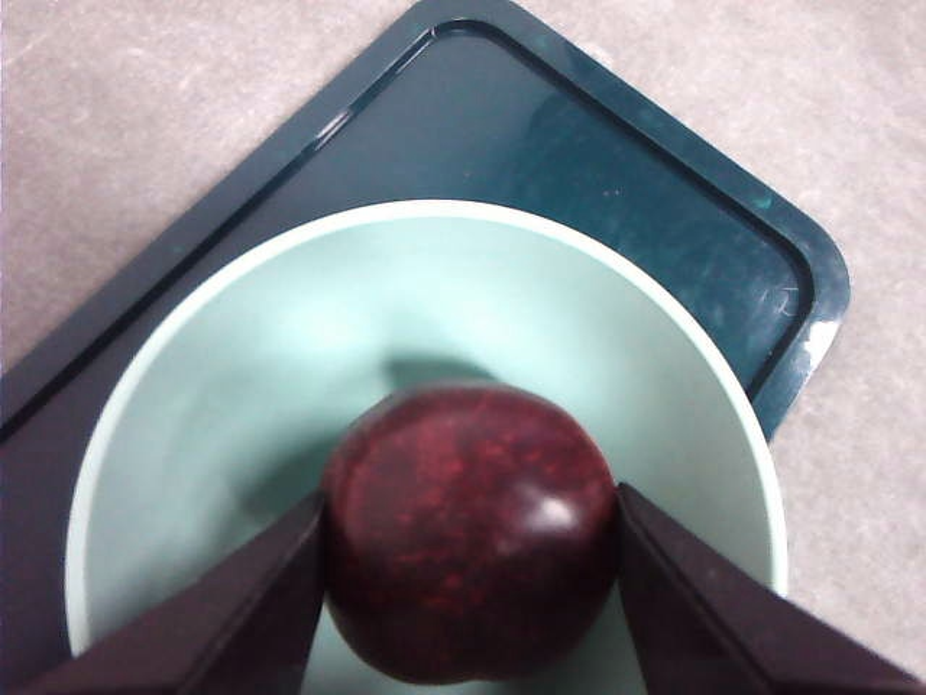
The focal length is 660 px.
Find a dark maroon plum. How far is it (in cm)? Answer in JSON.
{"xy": [470, 553], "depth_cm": 9.8}
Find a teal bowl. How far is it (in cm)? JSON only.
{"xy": [368, 303], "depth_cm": 14.8}
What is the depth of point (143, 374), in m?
0.114
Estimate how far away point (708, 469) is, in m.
0.129
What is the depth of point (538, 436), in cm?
10.8
